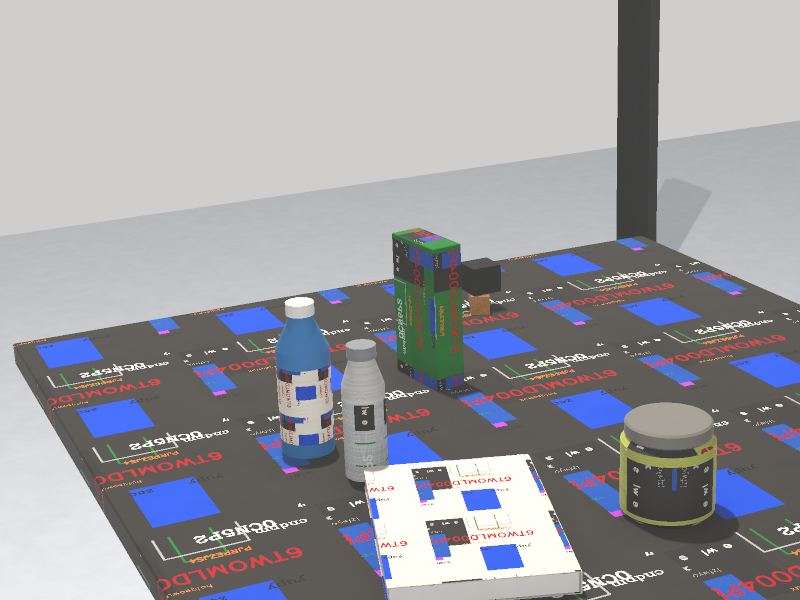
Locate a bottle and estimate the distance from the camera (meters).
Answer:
(304,384), 1.544 meters

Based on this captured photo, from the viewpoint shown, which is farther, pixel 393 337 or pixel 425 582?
pixel 393 337

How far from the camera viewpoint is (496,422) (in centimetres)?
164.2

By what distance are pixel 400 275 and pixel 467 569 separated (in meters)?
0.534

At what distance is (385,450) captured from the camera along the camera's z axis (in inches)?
59.60

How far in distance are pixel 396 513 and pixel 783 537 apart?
1.159ft

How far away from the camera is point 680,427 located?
1.377 meters

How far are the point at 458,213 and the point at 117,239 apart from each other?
1319 mm

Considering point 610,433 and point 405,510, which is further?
point 610,433

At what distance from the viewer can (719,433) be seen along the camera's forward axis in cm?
159.1

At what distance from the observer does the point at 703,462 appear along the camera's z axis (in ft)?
4.501

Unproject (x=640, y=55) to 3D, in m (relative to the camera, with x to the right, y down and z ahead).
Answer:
(0.751, -0.764, 4.695)

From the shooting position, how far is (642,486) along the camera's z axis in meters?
1.382

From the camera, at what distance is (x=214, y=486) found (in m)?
1.515

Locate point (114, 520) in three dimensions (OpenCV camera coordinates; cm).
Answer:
(-28.1, 21.7, 148.2)

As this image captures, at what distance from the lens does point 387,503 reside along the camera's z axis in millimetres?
1415

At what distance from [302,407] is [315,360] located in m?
0.052
